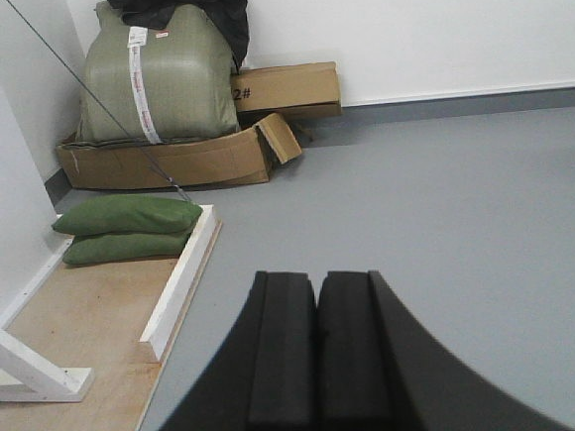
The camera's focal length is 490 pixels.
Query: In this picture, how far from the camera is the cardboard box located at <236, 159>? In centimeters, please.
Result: 200.7 cm
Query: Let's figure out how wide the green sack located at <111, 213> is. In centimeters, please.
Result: 13.3 cm
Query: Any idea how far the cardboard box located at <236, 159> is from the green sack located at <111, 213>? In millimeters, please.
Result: 549 mm
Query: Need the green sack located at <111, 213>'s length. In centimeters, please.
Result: 45.5 cm
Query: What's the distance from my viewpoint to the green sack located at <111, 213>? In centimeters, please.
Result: 162.9 cm
